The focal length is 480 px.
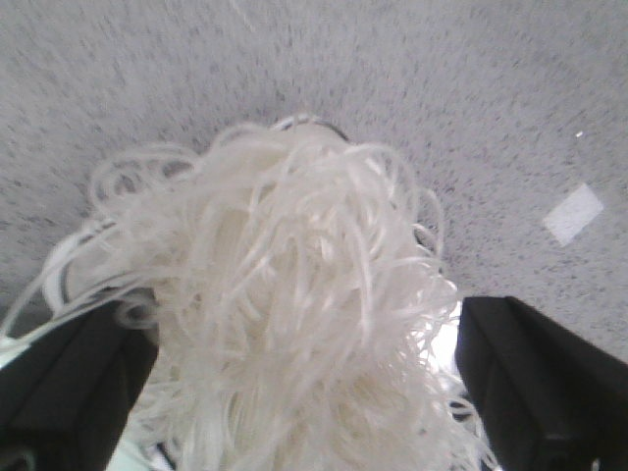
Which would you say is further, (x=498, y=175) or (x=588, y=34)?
(x=588, y=34)

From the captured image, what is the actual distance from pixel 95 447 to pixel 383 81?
0.862 feet

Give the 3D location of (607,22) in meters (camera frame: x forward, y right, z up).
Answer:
(0.369, 0.223, 0.146)

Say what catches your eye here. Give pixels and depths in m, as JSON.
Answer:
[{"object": "vermicelli", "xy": [286, 295], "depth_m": 0.134}]

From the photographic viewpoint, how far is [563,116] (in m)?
0.33

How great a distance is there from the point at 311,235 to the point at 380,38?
0.21m

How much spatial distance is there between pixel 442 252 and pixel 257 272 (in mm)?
162

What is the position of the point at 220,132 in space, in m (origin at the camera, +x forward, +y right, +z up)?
(0.257, -0.051, 0.043)

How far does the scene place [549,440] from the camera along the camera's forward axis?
71mm

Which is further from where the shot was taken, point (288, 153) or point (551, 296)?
point (551, 296)

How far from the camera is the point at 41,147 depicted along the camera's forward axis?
0.766 ft

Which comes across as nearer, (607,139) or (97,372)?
(97,372)

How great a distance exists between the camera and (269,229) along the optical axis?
140 mm

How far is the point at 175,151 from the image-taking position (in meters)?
0.25

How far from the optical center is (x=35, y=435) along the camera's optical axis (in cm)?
6.7

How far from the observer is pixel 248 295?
135 mm

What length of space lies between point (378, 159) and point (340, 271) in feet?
0.48

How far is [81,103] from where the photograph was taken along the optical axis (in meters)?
0.24
